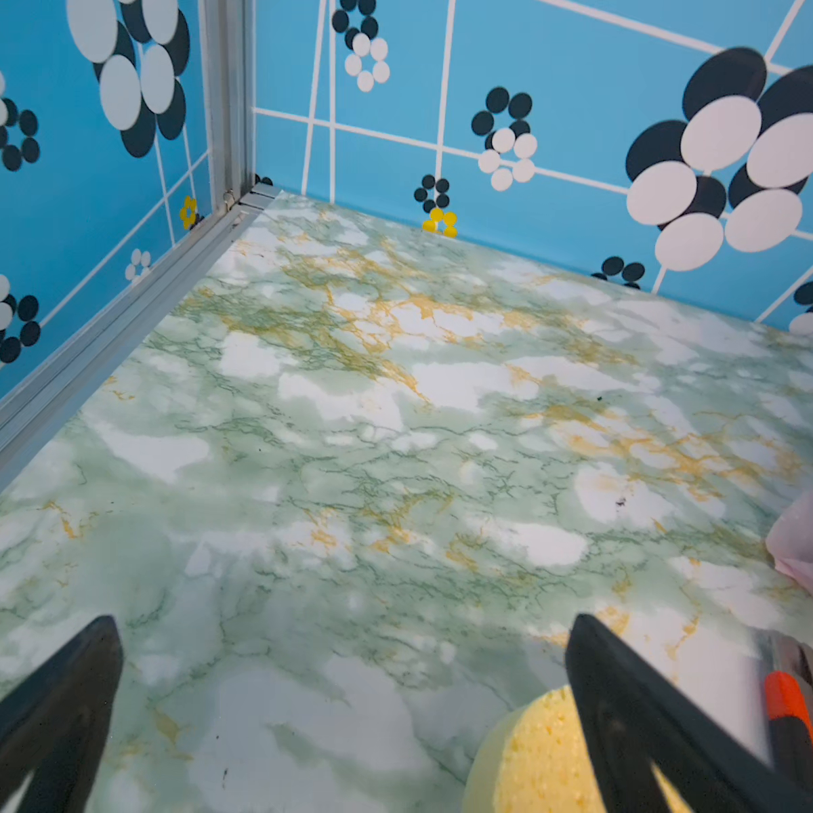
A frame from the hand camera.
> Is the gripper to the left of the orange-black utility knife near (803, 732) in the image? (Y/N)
Y
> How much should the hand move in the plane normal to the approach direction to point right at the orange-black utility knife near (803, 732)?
7.5 inches to the right, 4.7 inches down
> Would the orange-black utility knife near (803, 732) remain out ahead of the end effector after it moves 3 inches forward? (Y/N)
N
